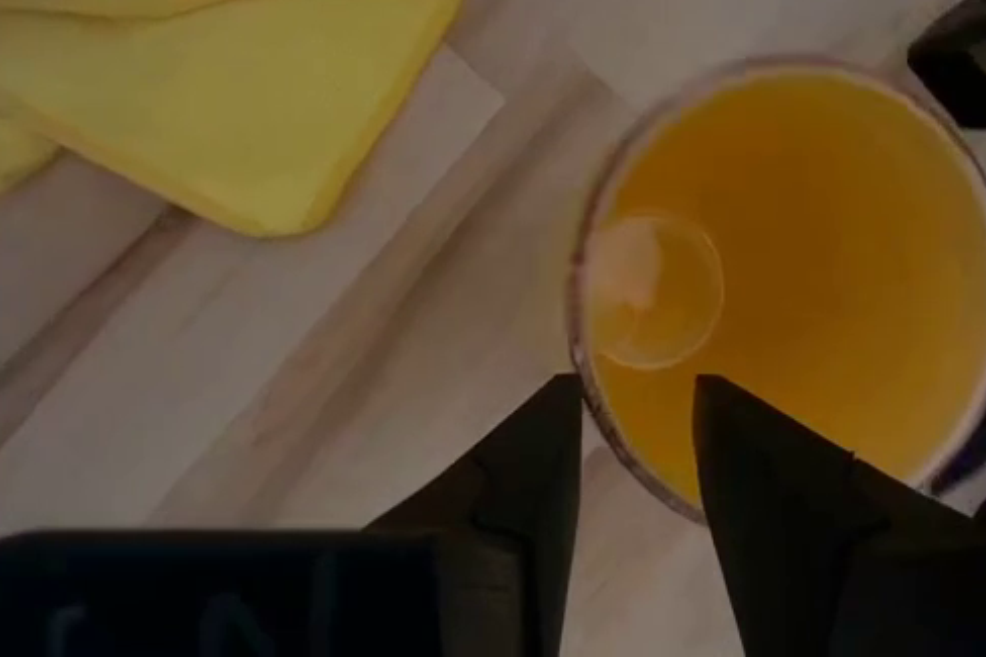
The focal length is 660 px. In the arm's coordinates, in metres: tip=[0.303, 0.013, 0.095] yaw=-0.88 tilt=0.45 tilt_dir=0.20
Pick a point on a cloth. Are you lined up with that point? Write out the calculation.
Cloth: pixel (201, 53)
Going straight down, the gripper lands at: (552, 375)
Error right in the image: about -0.098 m
Error up in the image: about 0.089 m
Image right, in the arm's axes = (cos(yaw), sin(yaw)) = (cos(-0.88), sin(-0.88)) = (0.637, -0.771)
Image up, in the arm's axes = (-sin(yaw), cos(yaw)) = (0.771, 0.637)
Move = error right * image right + error up * image up = -0.098 * (0.637, -0.771) + 0.089 * (0.771, 0.637) = (0.006, 0.132) m
Target = tip + move = (0.303, 0.013) + (0.006, 0.132) = (0.309, 0.145) m
Distance to move = sqrt(0.006^2 + 0.132^2) = 0.132 m
Lined up (within 0.02 m)? 0.132 >= 0.02, so no
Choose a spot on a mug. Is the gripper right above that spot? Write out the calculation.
Mug: pixel (797, 286)
Going straight down, the gripper lands at: (552, 375)
Error right in the image: about 0.048 m
Error up in the image: about 0.024 m
Image right, in the arm's axes = (cos(yaw), sin(yaw)) = (cos(-0.88), sin(-0.88)) = (0.637, -0.771)
Image up, in the arm's axes = (-sin(yaw), cos(yaw)) = (0.771, 0.637)
Move = error right * image right + error up * image up = 0.048 * (0.637, -0.771) + 0.024 * (0.771, 0.637) = (0.049, -0.022) m
Target = tip + move = (0.303, 0.013) + (0.049, -0.022) = (0.352, -0.009) m
Distance to move = sqrt(0.049^2 + (-0.022)^2) = 0.054 m
Lined up (within 0.02 m)? 0.054 >= 0.02, so no
